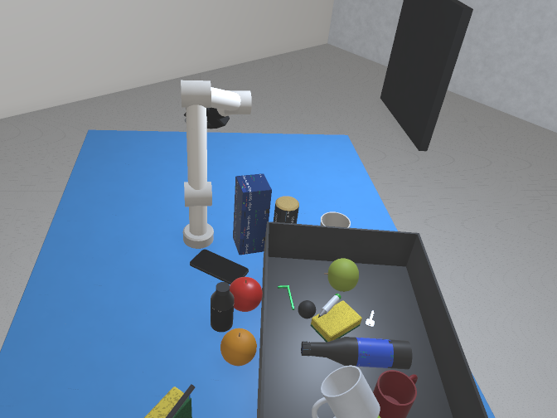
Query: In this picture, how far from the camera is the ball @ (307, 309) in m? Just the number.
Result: 1.08
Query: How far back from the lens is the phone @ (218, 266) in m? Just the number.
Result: 1.21
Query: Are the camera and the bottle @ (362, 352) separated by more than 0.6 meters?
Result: yep
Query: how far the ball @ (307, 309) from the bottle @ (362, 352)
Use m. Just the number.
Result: 0.16
